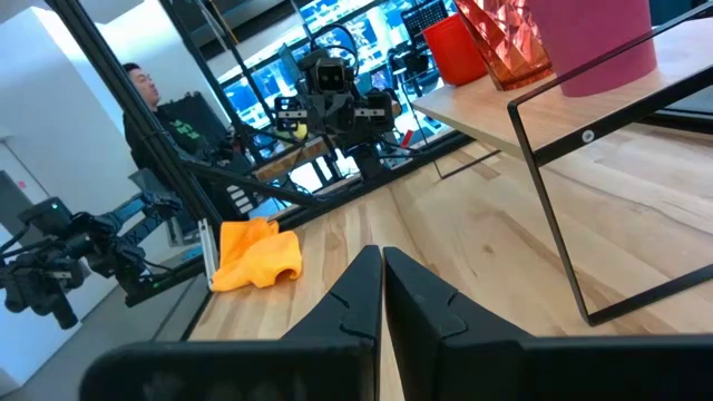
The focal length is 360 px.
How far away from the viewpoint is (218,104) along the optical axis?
4.285m

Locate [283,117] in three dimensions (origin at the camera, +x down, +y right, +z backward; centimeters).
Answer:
(-13.4, -11.6, -58.6)

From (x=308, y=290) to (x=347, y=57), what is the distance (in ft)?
1.221

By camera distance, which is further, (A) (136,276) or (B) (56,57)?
(B) (56,57)

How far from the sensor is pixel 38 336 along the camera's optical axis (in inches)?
127.45

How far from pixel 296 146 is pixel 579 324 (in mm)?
1633

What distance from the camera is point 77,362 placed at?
9.491ft

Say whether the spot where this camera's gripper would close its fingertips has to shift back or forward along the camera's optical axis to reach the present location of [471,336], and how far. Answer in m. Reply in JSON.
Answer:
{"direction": "back", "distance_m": 0.051}

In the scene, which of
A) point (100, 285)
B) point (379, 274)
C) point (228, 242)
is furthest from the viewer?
point (100, 285)

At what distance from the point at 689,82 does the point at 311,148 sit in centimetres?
161.4

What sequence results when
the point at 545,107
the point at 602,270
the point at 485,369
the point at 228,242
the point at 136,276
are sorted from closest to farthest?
the point at 485,369 < the point at 545,107 < the point at 602,270 < the point at 228,242 < the point at 136,276

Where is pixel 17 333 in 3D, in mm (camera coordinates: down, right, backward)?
(1152, -2923, -3110)

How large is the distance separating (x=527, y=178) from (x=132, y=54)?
4772mm

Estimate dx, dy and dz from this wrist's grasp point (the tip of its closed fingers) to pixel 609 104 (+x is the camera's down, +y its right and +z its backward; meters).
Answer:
(-0.081, 0.154, -0.123)

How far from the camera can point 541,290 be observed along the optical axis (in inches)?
12.57

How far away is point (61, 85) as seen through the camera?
3.419 metres

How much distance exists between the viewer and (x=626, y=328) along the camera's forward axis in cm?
25.3

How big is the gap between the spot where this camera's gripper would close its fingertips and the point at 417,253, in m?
0.370

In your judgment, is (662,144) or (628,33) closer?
(628,33)

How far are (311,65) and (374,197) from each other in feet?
0.912

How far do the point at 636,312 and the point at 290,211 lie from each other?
0.678 metres

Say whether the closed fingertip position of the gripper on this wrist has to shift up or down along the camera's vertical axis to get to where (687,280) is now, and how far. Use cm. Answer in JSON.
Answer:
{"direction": "down", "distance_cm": 4.0}

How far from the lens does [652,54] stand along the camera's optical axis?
0.799 feet

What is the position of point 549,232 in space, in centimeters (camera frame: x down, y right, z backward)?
(3.4, 20.8, -38.5)

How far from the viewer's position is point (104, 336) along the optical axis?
10.309ft

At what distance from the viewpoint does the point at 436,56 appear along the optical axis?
520 millimetres

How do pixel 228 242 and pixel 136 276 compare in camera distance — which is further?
pixel 136 276
